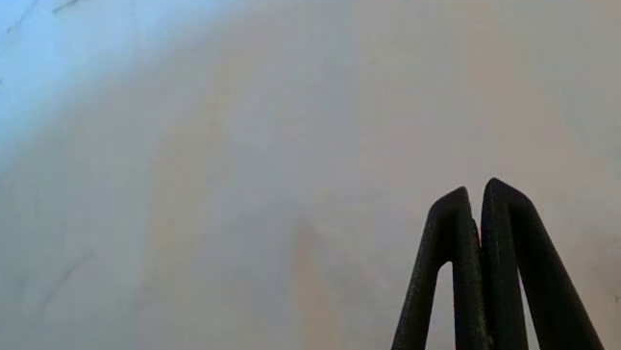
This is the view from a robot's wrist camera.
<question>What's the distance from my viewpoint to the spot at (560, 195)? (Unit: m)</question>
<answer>Approximately 0.205 m.</answer>
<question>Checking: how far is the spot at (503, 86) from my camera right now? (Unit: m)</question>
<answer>Approximately 0.205 m.</answer>
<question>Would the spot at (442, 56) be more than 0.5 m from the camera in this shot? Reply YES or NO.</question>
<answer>NO.</answer>
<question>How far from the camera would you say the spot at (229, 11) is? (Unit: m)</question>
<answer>Approximately 0.206 m.</answer>
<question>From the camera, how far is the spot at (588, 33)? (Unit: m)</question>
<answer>Approximately 0.205 m.</answer>
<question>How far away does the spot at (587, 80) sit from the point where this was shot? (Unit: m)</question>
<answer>Approximately 0.203 m.</answer>
